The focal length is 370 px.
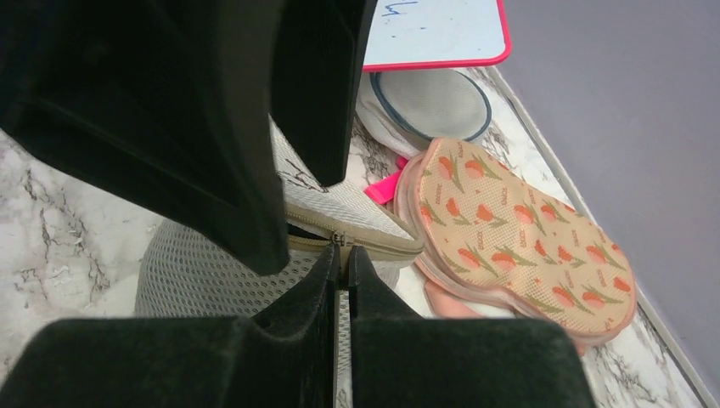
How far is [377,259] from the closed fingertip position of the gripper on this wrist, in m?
0.02

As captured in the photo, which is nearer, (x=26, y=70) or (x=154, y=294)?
(x=26, y=70)

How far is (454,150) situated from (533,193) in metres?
0.13

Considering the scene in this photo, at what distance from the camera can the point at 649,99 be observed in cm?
48.2

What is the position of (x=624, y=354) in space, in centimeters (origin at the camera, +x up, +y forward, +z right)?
(-17.7, 43.6, 31.4)

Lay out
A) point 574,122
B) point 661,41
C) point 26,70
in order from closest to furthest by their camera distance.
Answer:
point 26,70 → point 661,41 → point 574,122

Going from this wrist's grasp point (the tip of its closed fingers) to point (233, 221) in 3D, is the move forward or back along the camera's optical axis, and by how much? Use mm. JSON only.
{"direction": "back", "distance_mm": 43}

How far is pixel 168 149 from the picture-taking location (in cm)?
8.8

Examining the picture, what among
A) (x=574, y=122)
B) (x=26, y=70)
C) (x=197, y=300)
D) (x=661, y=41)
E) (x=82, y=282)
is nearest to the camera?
(x=26, y=70)

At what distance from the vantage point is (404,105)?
0.47 m

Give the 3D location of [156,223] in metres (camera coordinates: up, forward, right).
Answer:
(-0.015, 0.317, -0.179)

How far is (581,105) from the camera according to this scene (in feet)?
1.85

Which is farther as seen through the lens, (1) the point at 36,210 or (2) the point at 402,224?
(1) the point at 36,210

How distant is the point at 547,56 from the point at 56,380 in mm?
711

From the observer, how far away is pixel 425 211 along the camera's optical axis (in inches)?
15.15

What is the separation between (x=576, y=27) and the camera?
0.56m

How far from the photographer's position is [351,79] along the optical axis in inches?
4.77

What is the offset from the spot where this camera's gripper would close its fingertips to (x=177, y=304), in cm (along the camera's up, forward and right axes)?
(-2.9, 2.9, -8.3)

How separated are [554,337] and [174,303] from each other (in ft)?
0.61

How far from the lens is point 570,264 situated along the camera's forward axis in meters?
0.44

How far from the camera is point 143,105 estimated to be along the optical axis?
0.08 m

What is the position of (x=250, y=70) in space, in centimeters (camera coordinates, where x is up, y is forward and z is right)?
(2.5, 6.8, -2.1)

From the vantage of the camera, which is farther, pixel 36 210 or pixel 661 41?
pixel 661 41

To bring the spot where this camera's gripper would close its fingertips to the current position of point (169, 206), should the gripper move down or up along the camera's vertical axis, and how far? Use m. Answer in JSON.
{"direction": "up", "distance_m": 0.018}

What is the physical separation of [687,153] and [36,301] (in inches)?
26.85

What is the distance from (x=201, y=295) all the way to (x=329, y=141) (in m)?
0.10

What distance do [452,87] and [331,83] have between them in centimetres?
42.9
